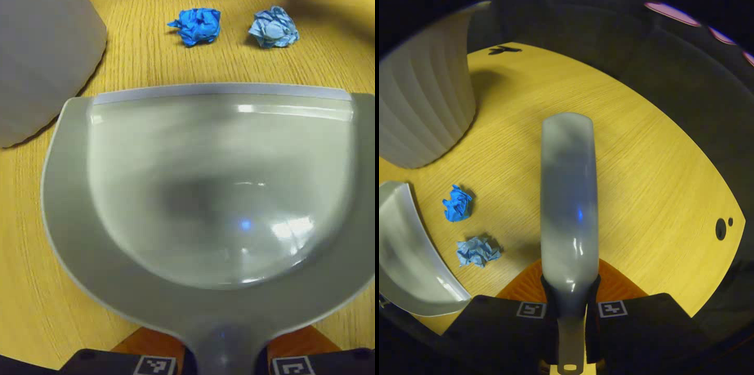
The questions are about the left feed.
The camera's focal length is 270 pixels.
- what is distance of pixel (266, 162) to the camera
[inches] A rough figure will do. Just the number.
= 5
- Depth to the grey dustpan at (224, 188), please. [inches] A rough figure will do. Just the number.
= 6
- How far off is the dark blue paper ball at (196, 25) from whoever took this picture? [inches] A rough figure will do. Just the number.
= 7
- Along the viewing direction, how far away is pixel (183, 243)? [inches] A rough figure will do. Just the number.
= 5
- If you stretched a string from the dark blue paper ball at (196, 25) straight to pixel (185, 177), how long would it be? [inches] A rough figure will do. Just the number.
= 6
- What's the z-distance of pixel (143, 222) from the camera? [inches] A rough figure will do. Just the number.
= 6
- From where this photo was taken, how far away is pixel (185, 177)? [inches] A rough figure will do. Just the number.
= 6
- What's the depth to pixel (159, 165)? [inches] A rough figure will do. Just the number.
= 6
